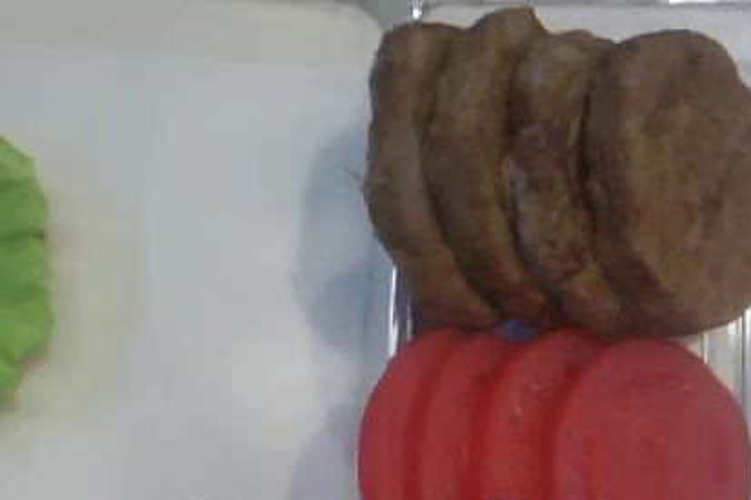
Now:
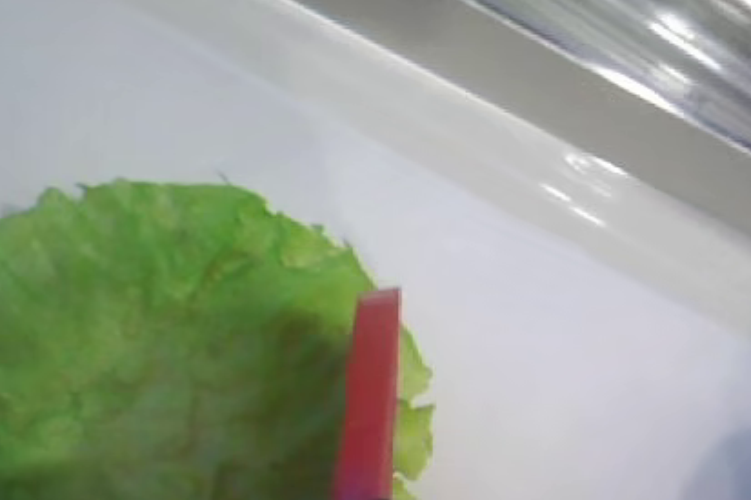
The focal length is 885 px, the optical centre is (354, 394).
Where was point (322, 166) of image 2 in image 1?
out of view
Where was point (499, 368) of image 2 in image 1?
[126, 153]
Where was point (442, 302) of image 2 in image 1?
[69, 122]
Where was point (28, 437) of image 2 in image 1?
out of view
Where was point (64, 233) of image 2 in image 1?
out of view
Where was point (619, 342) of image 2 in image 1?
[215, 105]
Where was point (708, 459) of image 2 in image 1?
[316, 166]
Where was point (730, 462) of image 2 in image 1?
[336, 163]
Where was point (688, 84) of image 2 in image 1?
out of view
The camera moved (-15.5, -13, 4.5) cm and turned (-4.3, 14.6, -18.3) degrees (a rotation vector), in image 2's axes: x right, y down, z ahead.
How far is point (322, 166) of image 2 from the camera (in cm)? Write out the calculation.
In image 1: out of view, so can't triangulate
Depth ~ 21.6 cm
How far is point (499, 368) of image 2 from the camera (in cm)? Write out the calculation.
In image 1: (126, 153)
Lens distortion: small
Corrected for the turn = (126, 153) rotated by (4.3, -14.6, 18.3) degrees = (-29, -52)
Disparity in x = -29 - 499 = -528 px
Pixels from centre = -29 - 354 = -383 px
Depth = (focal length * move right - pixels from centre * move ahead) / disparity = (885 * (-15.5) - (-383) * 4.5) / (-528) = (-13717.5 - (-1723.5)) / (-528) = -11994 / (-528) = 22.7 cm
